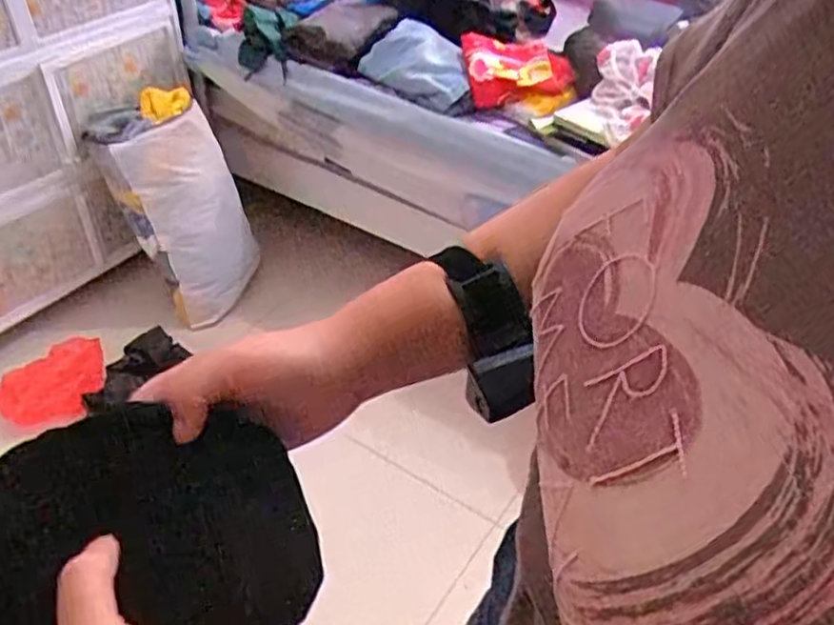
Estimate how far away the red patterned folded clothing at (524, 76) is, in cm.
150.3
